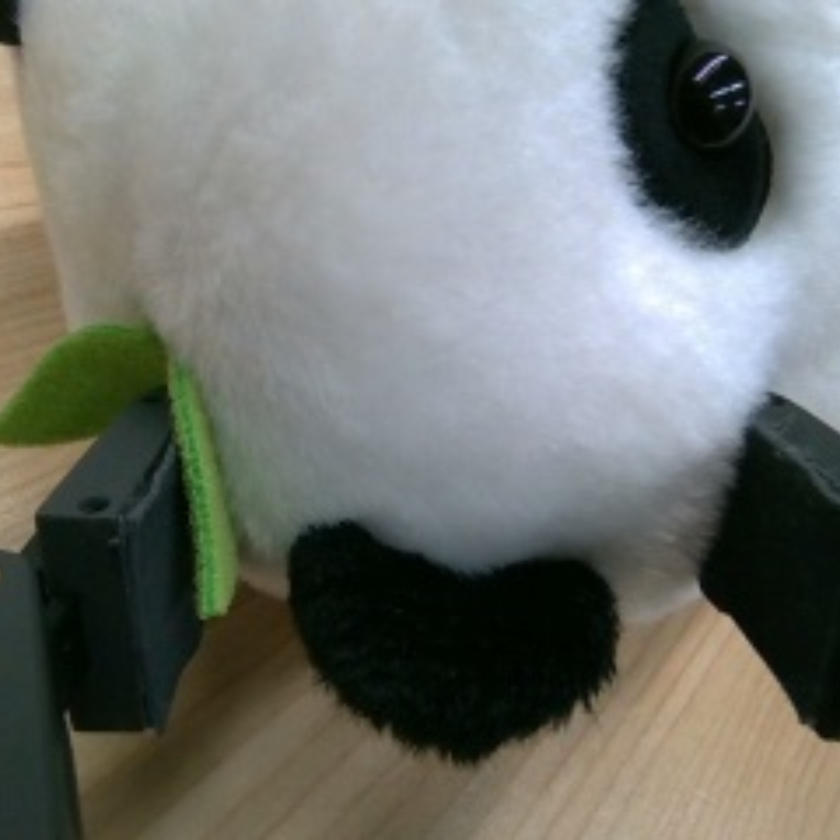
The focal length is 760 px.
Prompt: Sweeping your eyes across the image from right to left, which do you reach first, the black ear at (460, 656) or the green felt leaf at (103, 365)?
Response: the black ear

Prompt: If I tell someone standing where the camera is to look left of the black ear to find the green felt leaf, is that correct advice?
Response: yes

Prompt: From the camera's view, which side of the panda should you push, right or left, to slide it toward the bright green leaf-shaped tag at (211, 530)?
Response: right

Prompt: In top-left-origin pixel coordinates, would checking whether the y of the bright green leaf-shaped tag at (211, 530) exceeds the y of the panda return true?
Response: yes

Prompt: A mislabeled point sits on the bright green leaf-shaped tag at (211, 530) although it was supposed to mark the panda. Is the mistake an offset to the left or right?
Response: left

